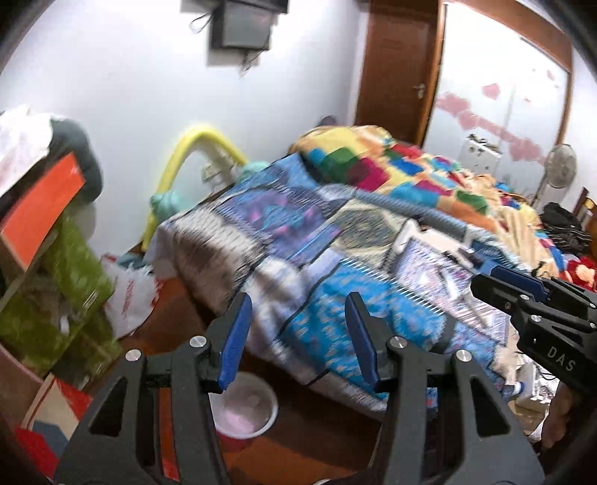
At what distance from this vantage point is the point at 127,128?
0.662 meters

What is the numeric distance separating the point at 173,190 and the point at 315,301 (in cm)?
99.0

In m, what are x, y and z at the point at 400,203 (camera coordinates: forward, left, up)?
(0.674, -0.323, 0.117)

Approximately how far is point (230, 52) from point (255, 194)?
3.238ft

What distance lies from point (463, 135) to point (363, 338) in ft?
7.704

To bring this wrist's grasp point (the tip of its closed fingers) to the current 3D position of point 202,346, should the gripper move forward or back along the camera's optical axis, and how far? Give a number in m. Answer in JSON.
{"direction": "back", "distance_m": 0.058}

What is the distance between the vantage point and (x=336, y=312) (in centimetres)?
37.2

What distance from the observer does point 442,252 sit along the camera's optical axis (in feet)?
1.603

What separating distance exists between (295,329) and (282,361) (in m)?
0.085

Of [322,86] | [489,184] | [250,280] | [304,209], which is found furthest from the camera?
[322,86]

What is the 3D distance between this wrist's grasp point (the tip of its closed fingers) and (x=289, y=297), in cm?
27.2

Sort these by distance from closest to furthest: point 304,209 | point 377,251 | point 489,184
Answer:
1. point 377,251
2. point 304,209
3. point 489,184

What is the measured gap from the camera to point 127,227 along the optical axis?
0.856 m

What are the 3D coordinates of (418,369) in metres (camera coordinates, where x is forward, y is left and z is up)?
(0.060, -0.040, -0.043)

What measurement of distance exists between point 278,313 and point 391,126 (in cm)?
280.4

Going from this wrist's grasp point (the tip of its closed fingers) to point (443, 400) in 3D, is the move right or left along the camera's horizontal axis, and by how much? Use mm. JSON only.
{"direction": "right", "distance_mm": 52}

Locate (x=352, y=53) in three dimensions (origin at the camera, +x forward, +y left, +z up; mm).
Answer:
(1975, -623, 2208)

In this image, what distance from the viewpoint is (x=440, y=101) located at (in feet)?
4.988

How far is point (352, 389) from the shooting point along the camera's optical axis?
34.4 cm

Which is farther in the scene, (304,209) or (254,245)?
(304,209)

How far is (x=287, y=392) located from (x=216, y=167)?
3.903ft

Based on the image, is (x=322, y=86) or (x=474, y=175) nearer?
(x=474, y=175)

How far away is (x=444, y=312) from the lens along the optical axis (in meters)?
0.360

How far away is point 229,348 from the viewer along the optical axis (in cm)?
7.8

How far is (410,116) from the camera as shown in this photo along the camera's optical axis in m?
2.217

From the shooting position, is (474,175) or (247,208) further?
(474,175)

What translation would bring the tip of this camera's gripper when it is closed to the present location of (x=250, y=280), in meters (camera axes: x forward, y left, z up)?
(0.257, 0.083, -0.034)
